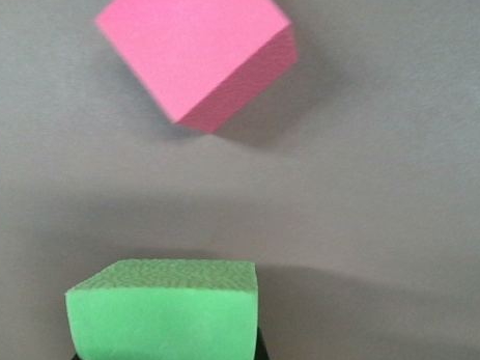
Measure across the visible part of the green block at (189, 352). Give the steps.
Actual size ≈ 5.5 cm
Endpoints: (77, 352), (253, 352)
Size in the image = 253 − 77 = 176 px
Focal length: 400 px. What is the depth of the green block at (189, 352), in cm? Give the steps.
Depth = focal length × actual size / size in the image = 400 × 5.5 / 176 = 12.5 cm
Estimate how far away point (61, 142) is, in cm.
25.0
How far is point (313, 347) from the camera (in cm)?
22.2
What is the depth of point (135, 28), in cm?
16.7
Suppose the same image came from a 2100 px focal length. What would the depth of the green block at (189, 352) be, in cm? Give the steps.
Depth = focal length × actual size / size in the image = 2100 × 5.5 / 176 = 65.6 cm
